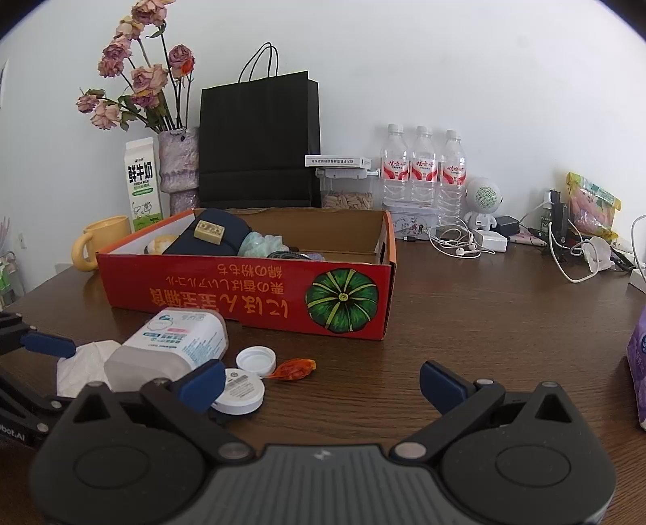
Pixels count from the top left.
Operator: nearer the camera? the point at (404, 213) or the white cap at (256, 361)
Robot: The white cap at (256, 361).
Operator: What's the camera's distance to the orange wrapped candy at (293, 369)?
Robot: Approx. 21.1cm.
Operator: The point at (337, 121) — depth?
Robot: Approx. 59.7cm.
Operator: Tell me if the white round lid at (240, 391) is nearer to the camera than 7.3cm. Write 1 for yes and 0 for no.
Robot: 0
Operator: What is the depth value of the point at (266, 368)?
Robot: Approx. 21.3cm.
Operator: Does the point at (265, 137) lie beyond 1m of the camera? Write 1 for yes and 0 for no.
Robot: 0
